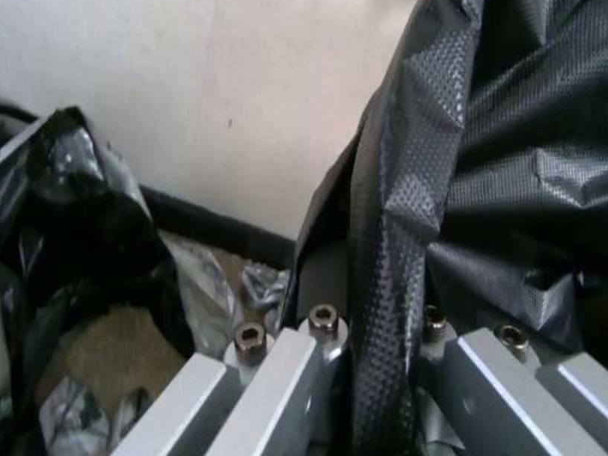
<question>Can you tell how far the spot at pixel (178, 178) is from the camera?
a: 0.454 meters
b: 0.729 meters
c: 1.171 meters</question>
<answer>a</answer>
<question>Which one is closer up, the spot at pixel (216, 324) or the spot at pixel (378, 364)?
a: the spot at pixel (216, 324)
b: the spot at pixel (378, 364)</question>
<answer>b</answer>
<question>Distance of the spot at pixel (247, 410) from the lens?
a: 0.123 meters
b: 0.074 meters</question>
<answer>b</answer>
